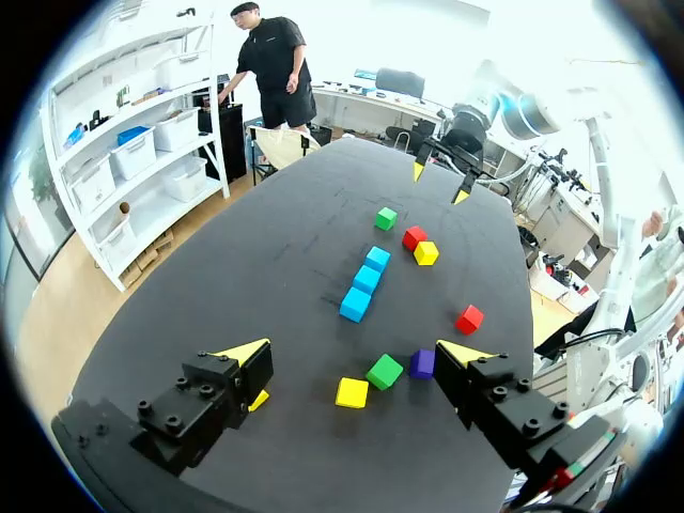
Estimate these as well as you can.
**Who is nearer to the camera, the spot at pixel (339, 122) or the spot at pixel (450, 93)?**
the spot at pixel (450, 93)

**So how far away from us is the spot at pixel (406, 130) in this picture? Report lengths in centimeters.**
161 centimeters

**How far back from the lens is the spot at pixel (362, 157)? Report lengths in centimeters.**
66 centimeters

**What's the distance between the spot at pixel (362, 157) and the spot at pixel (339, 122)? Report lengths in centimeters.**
304 centimeters

